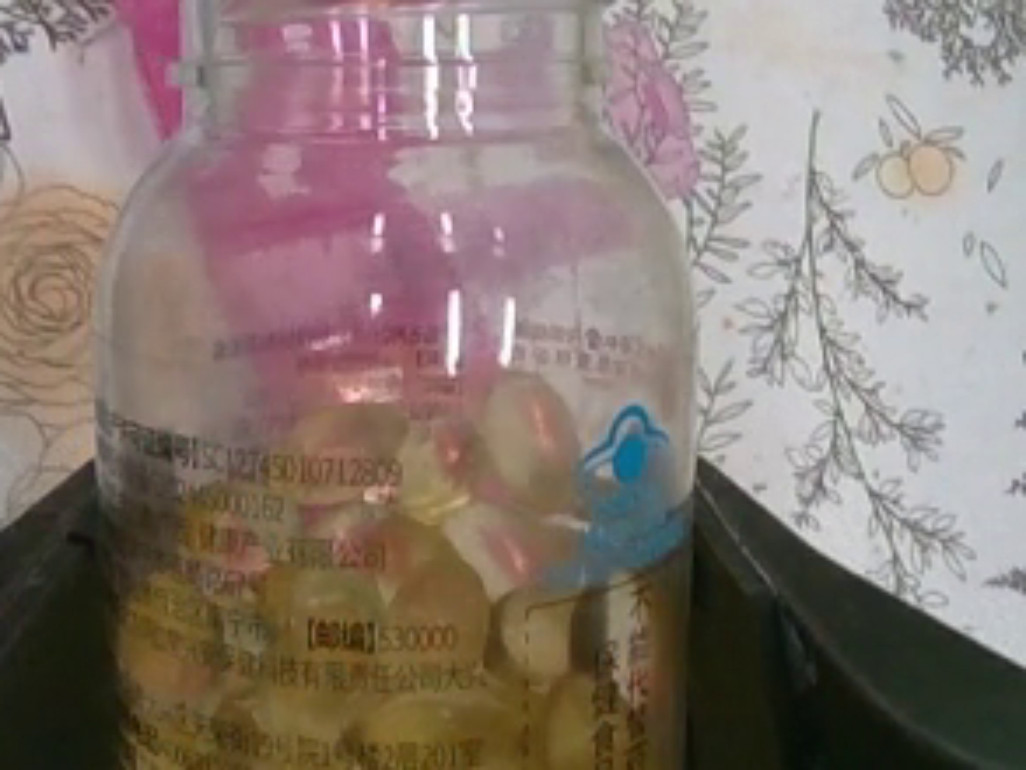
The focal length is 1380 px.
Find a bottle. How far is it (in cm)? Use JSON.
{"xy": [397, 323], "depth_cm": 9.8}
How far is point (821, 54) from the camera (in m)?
0.263
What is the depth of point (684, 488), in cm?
11.1
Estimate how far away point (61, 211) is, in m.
0.229
